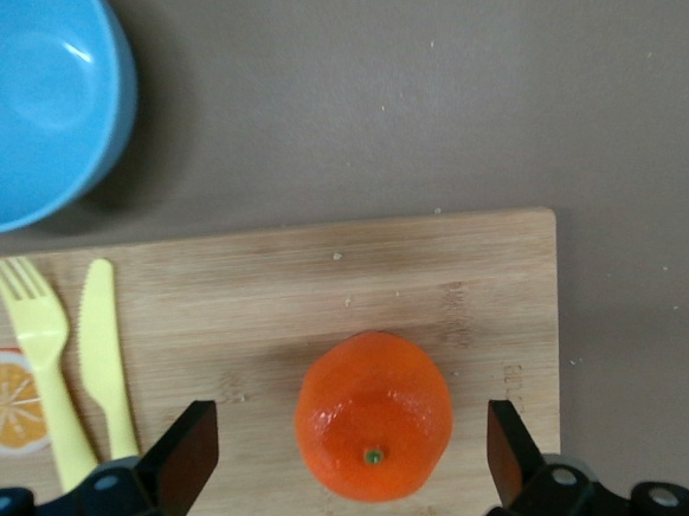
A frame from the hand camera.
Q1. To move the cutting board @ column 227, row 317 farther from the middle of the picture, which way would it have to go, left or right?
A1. Left

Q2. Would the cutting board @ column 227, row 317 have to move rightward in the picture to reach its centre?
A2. Yes

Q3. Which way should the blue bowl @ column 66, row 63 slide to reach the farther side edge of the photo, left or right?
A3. Right

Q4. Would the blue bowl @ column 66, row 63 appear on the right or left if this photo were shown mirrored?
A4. Right

